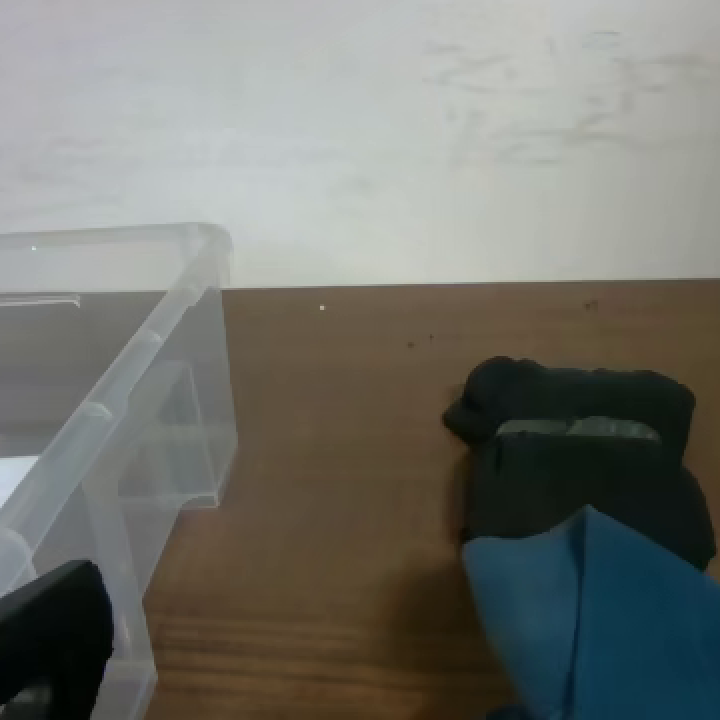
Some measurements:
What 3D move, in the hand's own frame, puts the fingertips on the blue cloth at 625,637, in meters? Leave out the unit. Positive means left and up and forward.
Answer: [-0.064, -0.091, 0.075]
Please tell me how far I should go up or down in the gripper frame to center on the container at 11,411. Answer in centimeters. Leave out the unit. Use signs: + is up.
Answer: -14.2
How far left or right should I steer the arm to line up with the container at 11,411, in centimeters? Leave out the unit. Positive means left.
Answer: 27.6
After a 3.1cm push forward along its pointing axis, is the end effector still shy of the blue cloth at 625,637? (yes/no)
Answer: Yes.
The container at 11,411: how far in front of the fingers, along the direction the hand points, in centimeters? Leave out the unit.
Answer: 30.7
